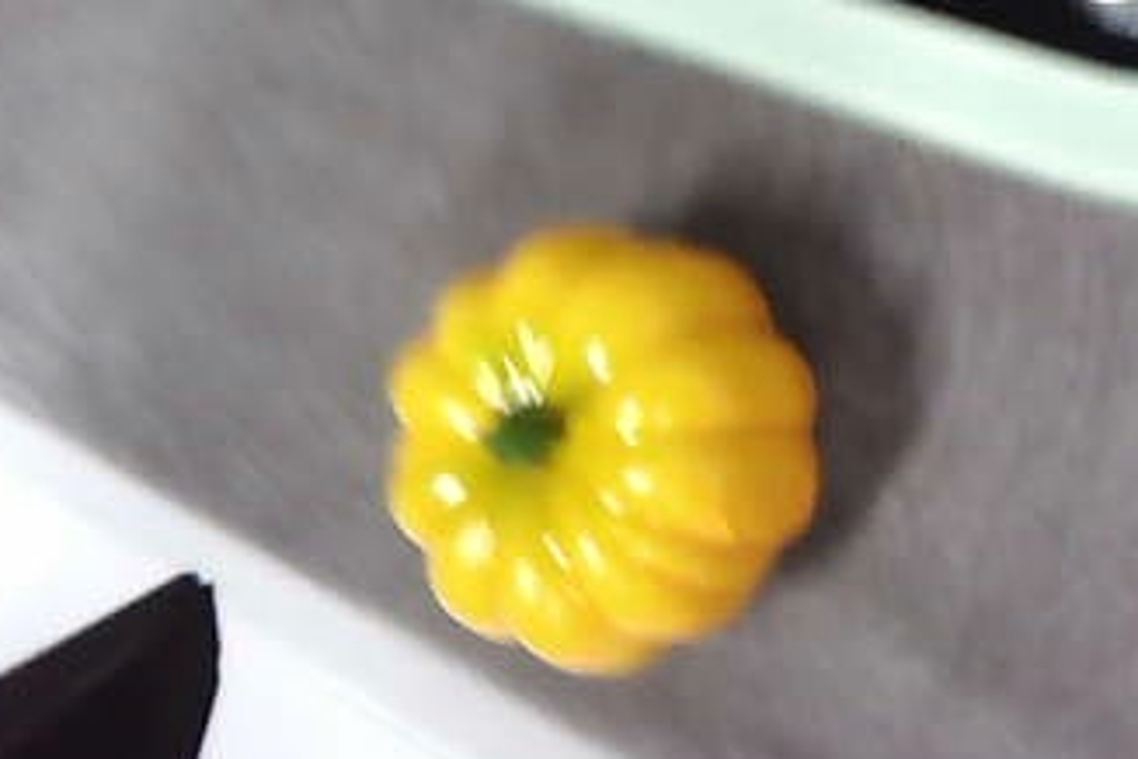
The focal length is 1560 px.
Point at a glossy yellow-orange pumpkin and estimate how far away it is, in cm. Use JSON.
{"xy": [607, 461], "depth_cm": 27.8}
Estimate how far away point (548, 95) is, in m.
0.347
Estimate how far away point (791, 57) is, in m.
0.262
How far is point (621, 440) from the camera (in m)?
0.277
